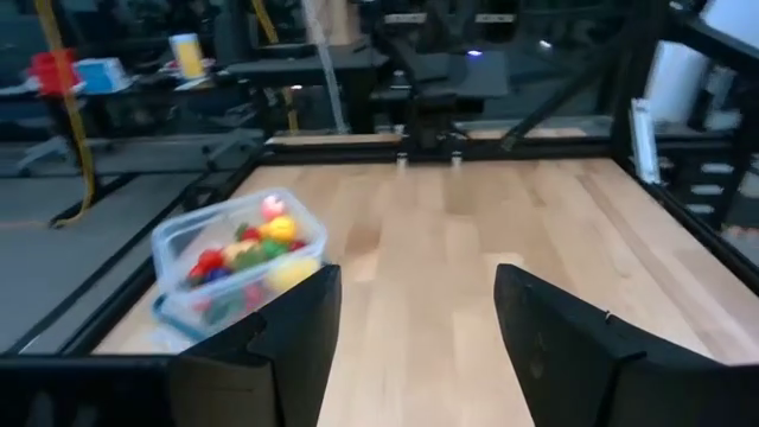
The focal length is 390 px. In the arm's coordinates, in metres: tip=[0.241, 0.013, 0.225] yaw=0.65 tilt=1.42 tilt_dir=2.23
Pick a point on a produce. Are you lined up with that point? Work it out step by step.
Produce: pixel (255, 242)
Where the gripper would land, going straight down: below the picture
Gap right in the picture ≈ -0.171 m
Gap up in the picture ≈ 0.292 m
Picture right, in the arm's axes = (cos(yaw), sin(yaw)) = (cos(0.65), sin(0.65)) = (0.796, 0.605)
Picture up, in the arm's axes = (-sin(yaw), cos(yaw)) = (-0.605, 0.796)
Move = gap right · picture right + gap up · picture up = -0.171 · (0.796, 0.605) + 0.292 · (-0.605, 0.796) = (-0.313, 0.129) m
Goal = tip + move = (0.241, 0.013) + (-0.313, 0.129) = (-0.072, 0.142) m
Length of the move = √((-0.313)² + 0.129²) = 0.339 m
Lined up (within 0.02 m)? 0.339 ≥ 0.02, so no
